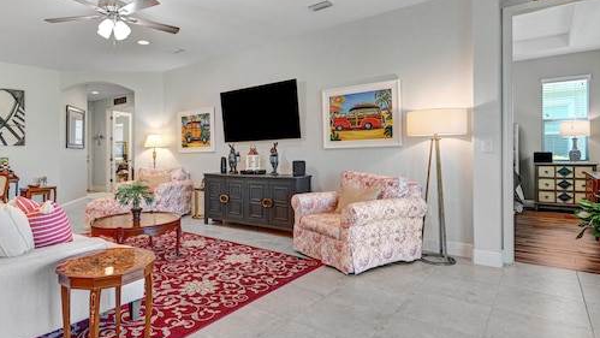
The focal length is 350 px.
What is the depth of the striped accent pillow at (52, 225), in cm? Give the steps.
Edge pixels: (43, 202), (54, 245)
Physical size: about 26.0 cm
Apparent size = sqrt((54 - 43)^2 + (245 - 202)^2) = 44 px
Distance = focal length * physical size / apparent size = 350 * 26.0 / 44 = 206.8 cm
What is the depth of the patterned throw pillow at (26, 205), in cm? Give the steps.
Edge pixels: (10, 200), (38, 210)
Physical size: about 19.2 cm
Apparent size = sqrt((38 - 10)^2 + (210 - 200)^2) = 30 px
Distance = focal length * physical size / apparent size = 350 * 19.2 / 30 = 224.0 cm
